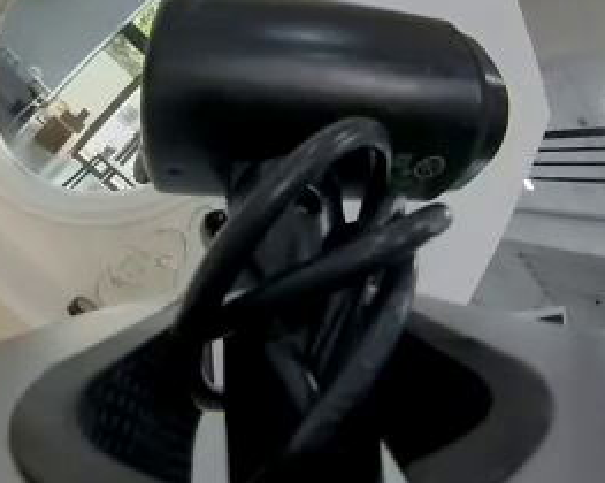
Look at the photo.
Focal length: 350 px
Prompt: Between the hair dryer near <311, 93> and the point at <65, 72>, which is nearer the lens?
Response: the hair dryer near <311, 93>

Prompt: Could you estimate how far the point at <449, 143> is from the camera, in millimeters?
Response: 110 mm

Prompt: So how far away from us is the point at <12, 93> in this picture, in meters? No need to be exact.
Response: 0.43 m

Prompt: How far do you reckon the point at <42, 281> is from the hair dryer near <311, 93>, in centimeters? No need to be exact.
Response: 56 cm

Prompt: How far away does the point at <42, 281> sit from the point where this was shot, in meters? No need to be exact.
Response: 0.47 m

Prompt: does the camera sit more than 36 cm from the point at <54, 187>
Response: yes

